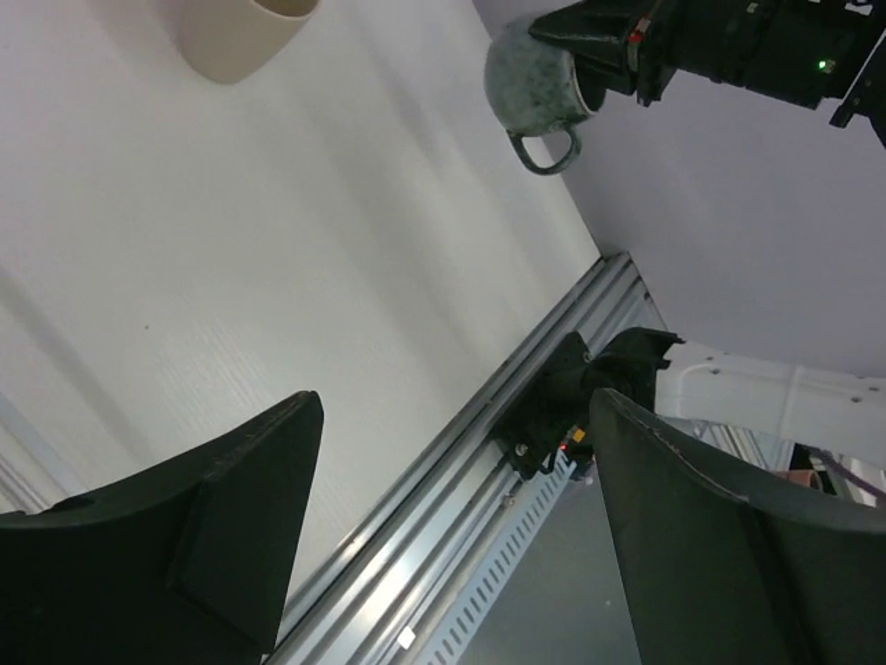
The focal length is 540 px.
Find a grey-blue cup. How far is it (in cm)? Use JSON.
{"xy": [530, 83], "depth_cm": 42.2}
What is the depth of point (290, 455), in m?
0.123
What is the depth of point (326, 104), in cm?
49.2
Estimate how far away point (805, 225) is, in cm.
66.0
